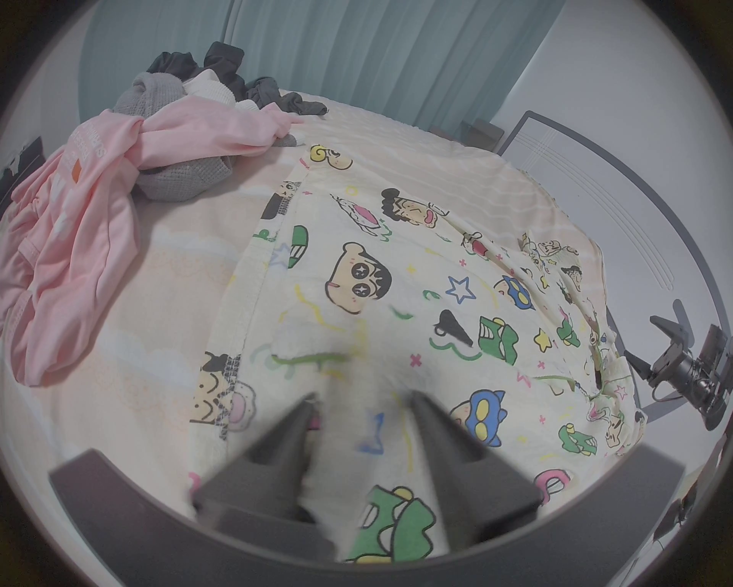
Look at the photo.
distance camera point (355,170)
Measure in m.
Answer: about 0.173 meters
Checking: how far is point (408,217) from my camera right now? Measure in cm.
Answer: about 19.0 centimeters
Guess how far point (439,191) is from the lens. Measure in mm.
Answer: about 296 millimeters
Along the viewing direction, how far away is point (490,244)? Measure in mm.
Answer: about 193 millimeters
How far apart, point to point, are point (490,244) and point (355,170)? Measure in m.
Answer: about 0.163 meters
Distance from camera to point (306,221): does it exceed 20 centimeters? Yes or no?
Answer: no
